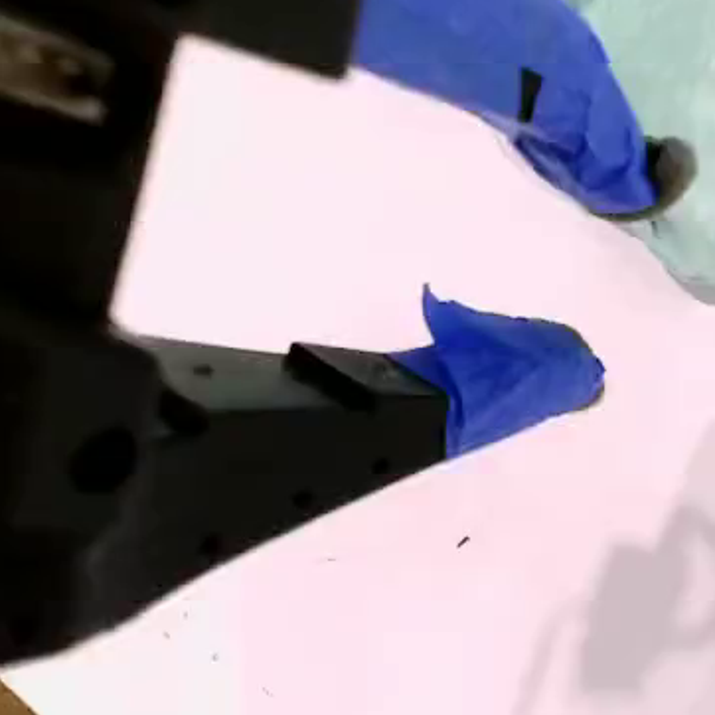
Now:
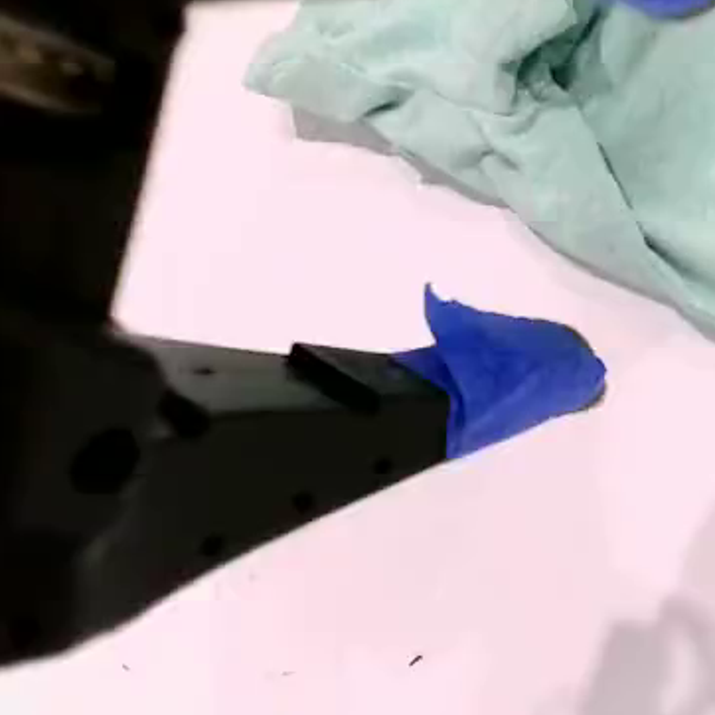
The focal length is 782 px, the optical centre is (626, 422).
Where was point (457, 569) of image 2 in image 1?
[463, 477]
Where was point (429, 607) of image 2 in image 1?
[436, 516]
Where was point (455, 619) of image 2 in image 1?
[463, 527]
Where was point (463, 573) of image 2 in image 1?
[470, 480]
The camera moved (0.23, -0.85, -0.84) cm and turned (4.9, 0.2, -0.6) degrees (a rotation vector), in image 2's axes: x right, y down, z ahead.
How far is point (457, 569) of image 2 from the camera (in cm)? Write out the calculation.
Match in image 1: (463, 477)
Lens distortion: small
With the camera's turn undone = (463, 477) rotated by (-4.9, -0.2, 0.6) degrees = (458, 543)
Disparity in y = 543 - 569 = -26 px
Pixels from centre = 543 - 422 = 121 px
Depth = (focal length × move down - pixels from centre × move ahead) / disparity = (782 × (-0.85) - 121 × (-0.84)) / (-26) = (-664.7 - (-101.64)) / (-26) = -563.06 / (-26) = 21.7 cm
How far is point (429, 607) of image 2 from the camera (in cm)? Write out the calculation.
Match in image 1: (436, 516)
Lens distortion: small
With the camera's turn undone = (436, 516) rotated by (-4.9, -0.2, 0.6) degrees = (429, 583)
Disparity in y = 583 - 607 = -24 px
Pixels from centre = 583 - 422 = 161 px
Depth = (focal length × move down - pixels from centre × move ahead) / disparity = (782 × (-0.85) - 161 × (-0.84)) / (-24) = (-664.7 - (-135.24)) / (-24) = -529.46 / (-24) = 22.1 cm
